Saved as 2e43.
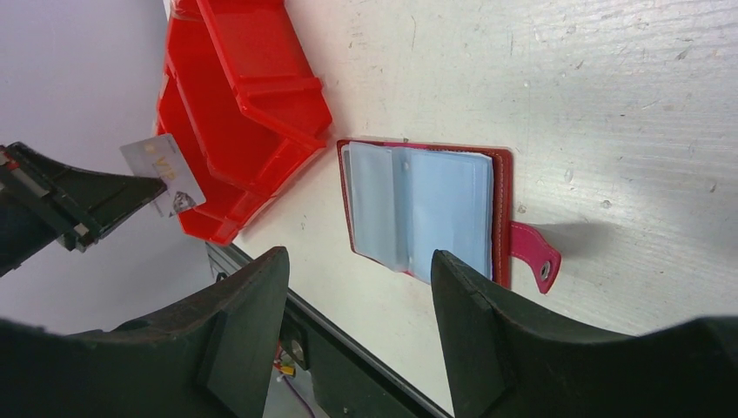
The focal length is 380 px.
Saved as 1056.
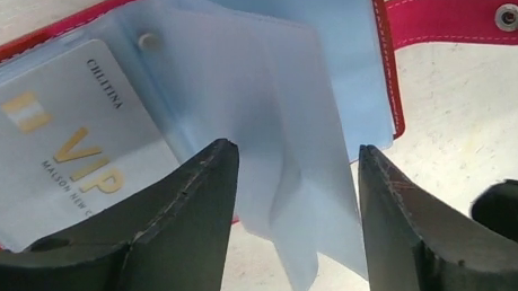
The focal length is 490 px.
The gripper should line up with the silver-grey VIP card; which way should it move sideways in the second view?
left
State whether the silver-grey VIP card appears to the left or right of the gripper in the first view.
left
